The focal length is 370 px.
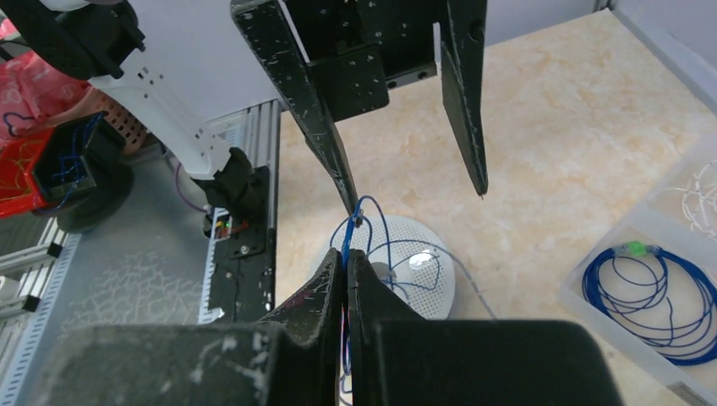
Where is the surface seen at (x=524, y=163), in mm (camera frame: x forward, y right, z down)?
(579, 264, -67)

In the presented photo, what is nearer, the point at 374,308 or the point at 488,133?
the point at 374,308

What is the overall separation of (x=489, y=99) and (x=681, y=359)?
47.3 centimetres

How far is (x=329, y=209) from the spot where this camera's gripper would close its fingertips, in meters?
0.500

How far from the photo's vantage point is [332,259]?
0.127 m

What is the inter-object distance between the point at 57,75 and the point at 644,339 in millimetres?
1103

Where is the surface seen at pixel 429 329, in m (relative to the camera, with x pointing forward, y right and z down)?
(0.034, 0.007, 0.012)

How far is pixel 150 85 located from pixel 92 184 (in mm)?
380

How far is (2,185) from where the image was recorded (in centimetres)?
72.9

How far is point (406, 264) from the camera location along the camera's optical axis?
47.4 cm

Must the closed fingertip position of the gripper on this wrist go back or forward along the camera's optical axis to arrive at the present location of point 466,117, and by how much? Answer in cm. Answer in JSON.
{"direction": "forward", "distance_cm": 3.3}

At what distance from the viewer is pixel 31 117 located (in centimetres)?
75.4

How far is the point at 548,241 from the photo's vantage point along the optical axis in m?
0.502

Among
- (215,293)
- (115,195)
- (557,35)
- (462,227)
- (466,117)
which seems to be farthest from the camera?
(115,195)

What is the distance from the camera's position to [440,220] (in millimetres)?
569

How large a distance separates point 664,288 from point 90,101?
1.052 meters

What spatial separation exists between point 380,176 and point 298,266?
21.2 cm

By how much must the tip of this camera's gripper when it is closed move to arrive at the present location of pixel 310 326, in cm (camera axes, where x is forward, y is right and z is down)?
(-7.6, -0.6, 0.4)

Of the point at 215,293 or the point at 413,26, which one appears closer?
the point at 413,26

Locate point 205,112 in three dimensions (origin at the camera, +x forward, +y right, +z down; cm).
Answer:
(87.7, -37.1, -22.5)

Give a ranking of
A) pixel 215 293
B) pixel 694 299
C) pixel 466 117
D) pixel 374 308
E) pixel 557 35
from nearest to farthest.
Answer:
pixel 374 308 → pixel 466 117 → pixel 694 299 → pixel 215 293 → pixel 557 35

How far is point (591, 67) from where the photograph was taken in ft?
2.113

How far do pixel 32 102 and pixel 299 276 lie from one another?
0.676m

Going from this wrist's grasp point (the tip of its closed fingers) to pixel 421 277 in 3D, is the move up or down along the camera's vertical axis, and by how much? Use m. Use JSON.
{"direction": "down", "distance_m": 0.070}

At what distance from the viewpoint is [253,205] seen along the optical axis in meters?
0.663

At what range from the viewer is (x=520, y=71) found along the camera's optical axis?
2.263 feet
